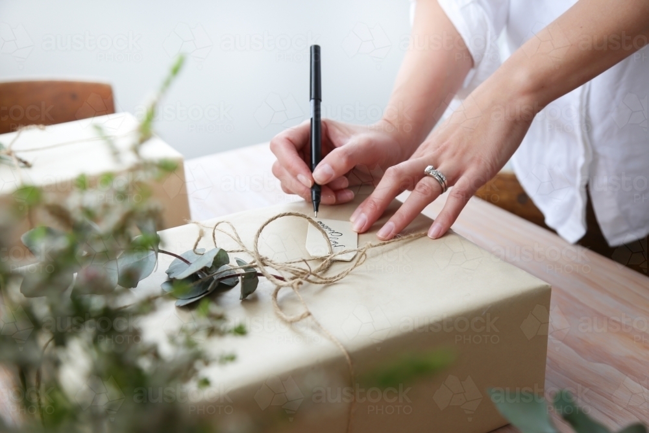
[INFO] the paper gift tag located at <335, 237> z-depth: 25.6 in
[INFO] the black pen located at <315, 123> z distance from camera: 29.6 in
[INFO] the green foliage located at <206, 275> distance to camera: 22.4 in
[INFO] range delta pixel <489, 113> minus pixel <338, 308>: 6.8 in
